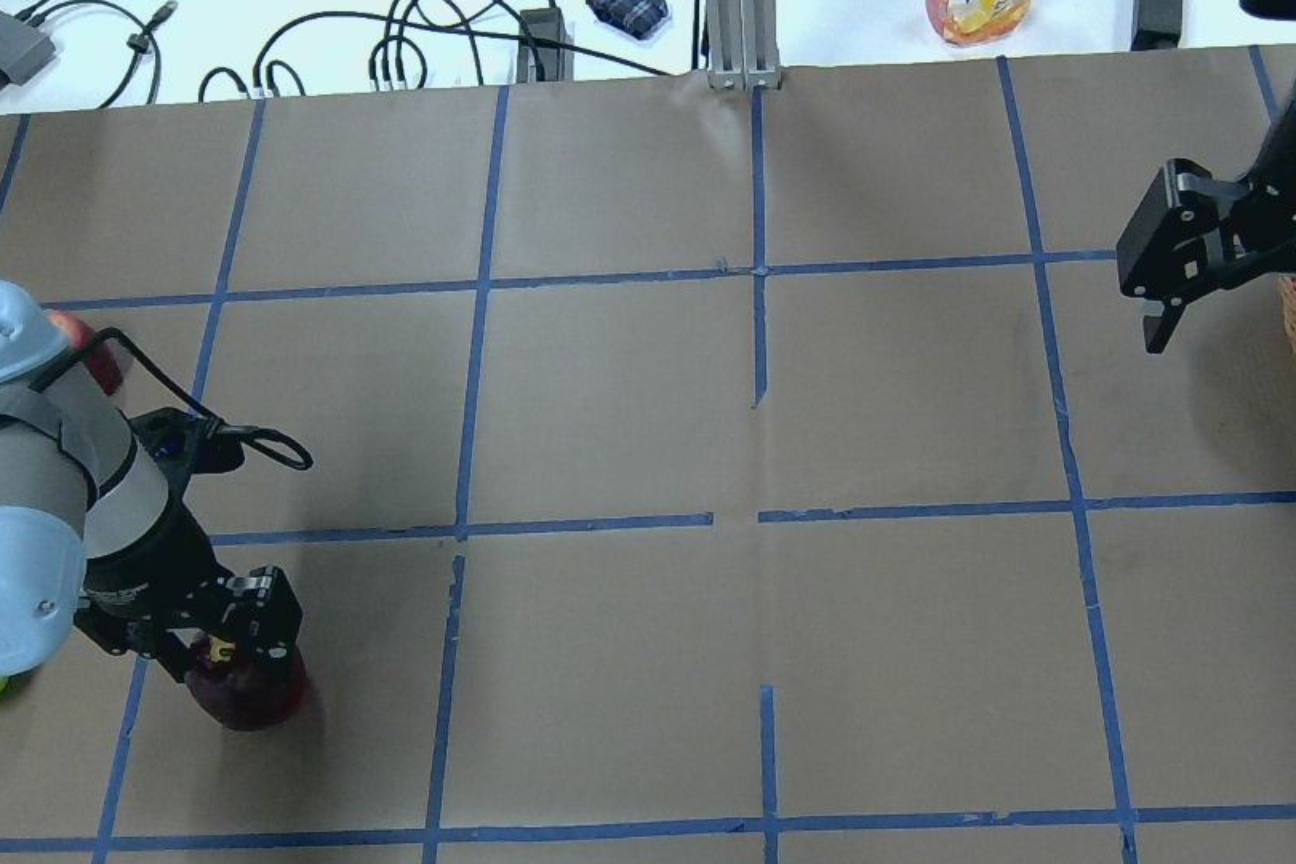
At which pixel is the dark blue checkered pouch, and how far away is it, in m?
(632, 10), 1.206 m
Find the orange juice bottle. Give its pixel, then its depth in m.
(968, 2), 1.143 m
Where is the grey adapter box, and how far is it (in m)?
(16, 47), 1.228 m
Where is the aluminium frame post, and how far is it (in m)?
(743, 50), 1.027 m
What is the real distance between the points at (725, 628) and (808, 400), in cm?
20.9
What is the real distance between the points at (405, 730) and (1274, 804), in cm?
62.2
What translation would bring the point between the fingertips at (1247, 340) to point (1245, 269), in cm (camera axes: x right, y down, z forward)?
-3.2, -1.8, -6.9
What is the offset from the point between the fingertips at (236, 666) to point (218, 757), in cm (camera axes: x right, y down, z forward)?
-2.8, 7.2, 3.4
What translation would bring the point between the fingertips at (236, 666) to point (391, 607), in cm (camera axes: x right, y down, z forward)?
8.6, -3.7, 7.7
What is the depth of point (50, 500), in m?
0.52
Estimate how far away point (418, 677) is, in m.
0.84
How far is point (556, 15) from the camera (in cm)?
121.5
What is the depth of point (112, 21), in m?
1.28
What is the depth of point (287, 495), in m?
0.91
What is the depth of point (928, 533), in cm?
87.1
